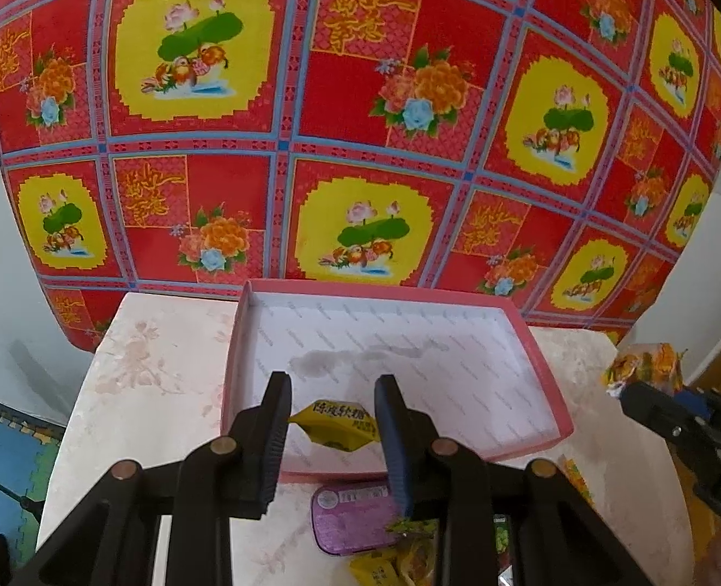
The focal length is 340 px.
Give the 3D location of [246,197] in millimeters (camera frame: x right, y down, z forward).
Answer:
(-88, -75, 241)

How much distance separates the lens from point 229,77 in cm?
17.7

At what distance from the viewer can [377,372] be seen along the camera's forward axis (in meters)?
0.278

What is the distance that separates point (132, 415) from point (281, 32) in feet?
0.944

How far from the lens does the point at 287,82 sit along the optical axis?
0.615 feet

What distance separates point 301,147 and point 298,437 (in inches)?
8.21

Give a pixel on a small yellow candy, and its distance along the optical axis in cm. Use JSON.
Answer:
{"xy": [337, 423], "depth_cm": 12.9}

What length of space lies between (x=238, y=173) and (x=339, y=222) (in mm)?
91

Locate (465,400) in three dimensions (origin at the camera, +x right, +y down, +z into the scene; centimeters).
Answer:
(9.4, 9.4, 27.3)

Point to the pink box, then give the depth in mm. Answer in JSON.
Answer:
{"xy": [542, 361], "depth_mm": 289}

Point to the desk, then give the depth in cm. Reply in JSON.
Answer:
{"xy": [152, 361], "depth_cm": 23.1}

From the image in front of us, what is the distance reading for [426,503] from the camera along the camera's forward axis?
0.214 feet

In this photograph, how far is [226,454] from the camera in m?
0.071

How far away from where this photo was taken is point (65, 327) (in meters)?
0.297

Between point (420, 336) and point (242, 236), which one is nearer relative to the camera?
point (242, 236)

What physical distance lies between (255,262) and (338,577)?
0.256 meters

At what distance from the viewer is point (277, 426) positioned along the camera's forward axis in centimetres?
9.1

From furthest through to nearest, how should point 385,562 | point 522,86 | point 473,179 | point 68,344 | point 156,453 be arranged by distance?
1. point 68,344
2. point 473,179
3. point 522,86
4. point 156,453
5. point 385,562

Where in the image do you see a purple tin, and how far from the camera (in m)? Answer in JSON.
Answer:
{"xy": [352, 521], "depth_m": 0.167}

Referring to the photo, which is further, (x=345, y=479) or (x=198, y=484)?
(x=345, y=479)

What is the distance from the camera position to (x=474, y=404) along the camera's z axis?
0.272m

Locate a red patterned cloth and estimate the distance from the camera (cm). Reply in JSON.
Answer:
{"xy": [344, 115], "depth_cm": 21.0}
